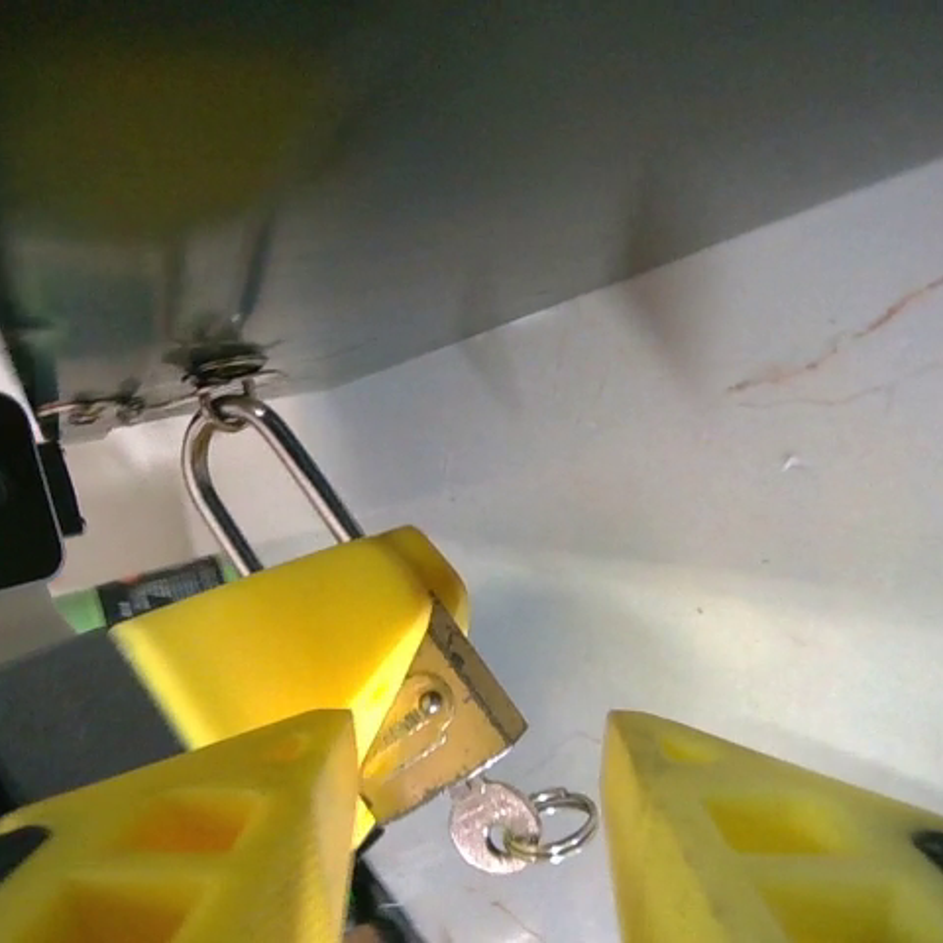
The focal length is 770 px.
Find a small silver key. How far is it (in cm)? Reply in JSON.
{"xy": [486, 806], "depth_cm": 11.4}
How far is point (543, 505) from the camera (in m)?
0.156
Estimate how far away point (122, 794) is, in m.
0.070
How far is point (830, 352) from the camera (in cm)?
9.1
